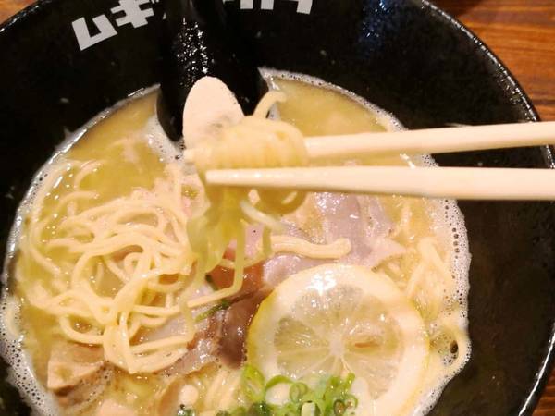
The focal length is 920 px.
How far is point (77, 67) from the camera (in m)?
0.332
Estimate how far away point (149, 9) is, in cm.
33.0
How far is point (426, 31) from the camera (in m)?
0.313
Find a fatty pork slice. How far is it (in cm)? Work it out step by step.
Location: (334, 227)
Opposite edges: (251, 242), (388, 218)
Apparent size = √((388 - 251)² + (242 - 218)²) = 139 px
True size ≈ 4.8 cm
Distance = focal length · true size / apparent size = 920 · 4.8 / 139 = 31.8 cm
